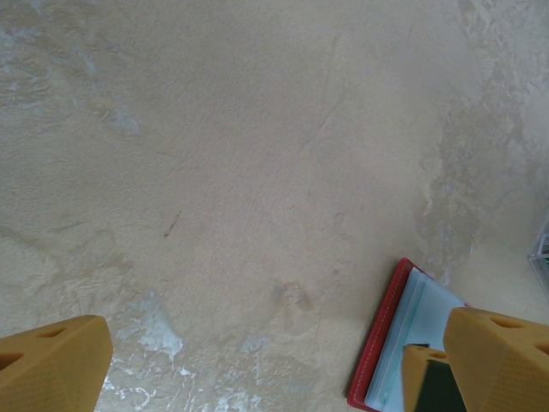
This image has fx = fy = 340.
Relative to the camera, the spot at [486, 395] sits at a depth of 7.8 centimeters.
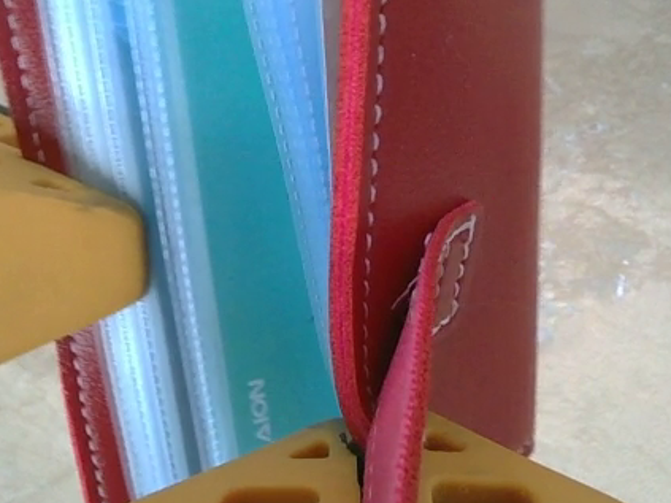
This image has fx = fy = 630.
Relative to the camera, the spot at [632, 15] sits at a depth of 31.0 centimeters.
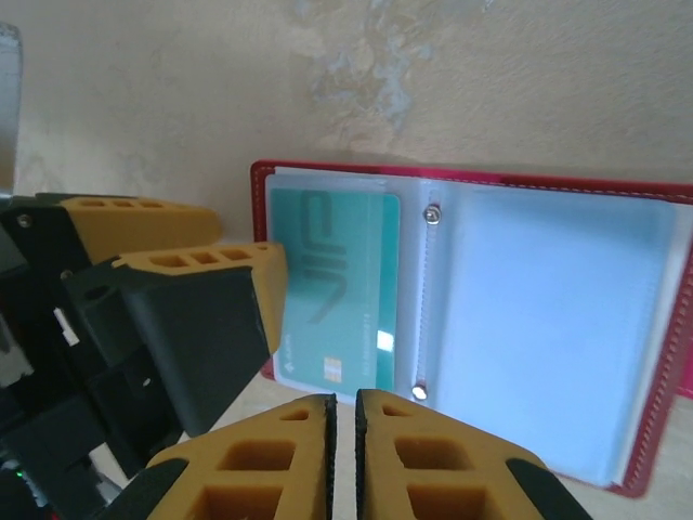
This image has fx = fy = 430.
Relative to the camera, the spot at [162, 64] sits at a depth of 20.2 centimeters.
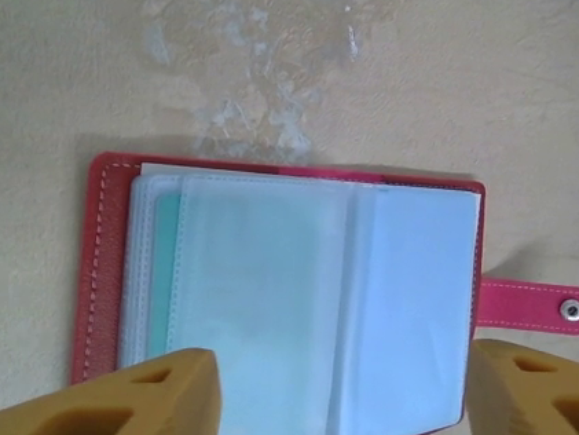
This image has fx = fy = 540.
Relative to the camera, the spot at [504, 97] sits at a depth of 23.3 centimeters.
